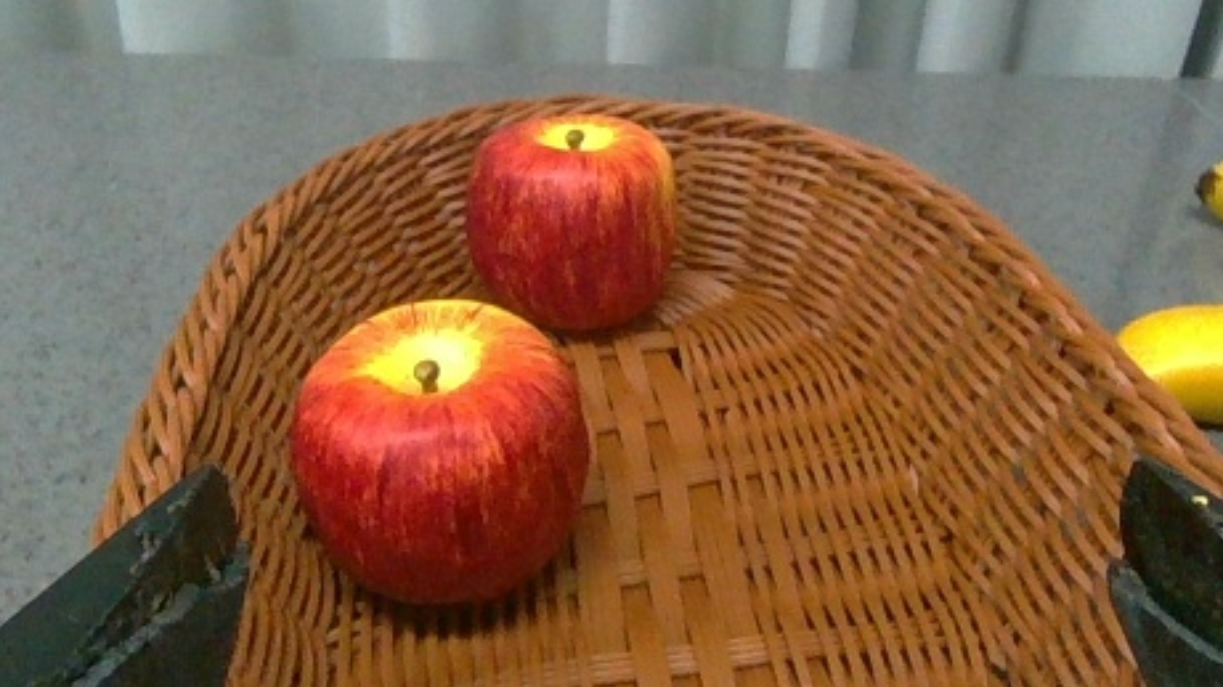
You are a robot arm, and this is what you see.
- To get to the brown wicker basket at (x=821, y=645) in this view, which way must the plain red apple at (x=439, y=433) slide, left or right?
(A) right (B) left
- (A) right
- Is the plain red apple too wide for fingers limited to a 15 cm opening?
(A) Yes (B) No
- (B) No
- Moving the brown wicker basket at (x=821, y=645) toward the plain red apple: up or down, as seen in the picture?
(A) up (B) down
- (A) up
